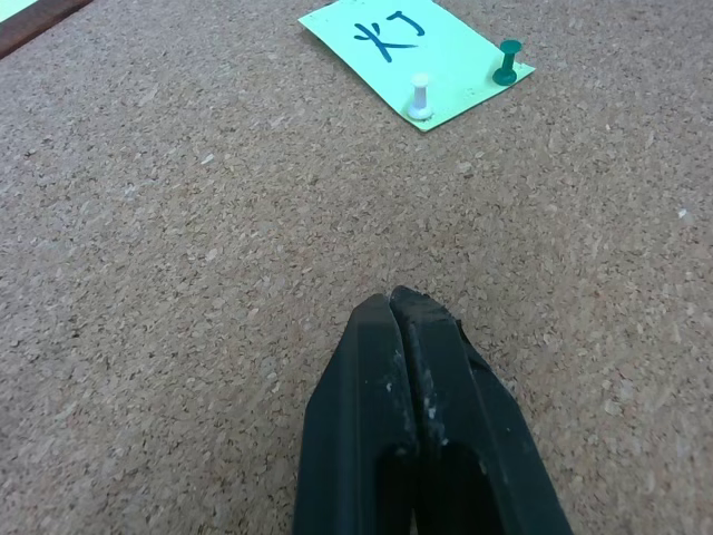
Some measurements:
| closer to camera (pixel (414, 69) vs pixel (145, 396)) | Pixel (145, 396) |
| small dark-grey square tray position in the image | Not in frame |
| white pushpin (x, y) | (420, 96) |
| pixel (57, 392) distance from viewpoint | 10.0 cm |
| pixel of the green pushpin | (508, 61) |
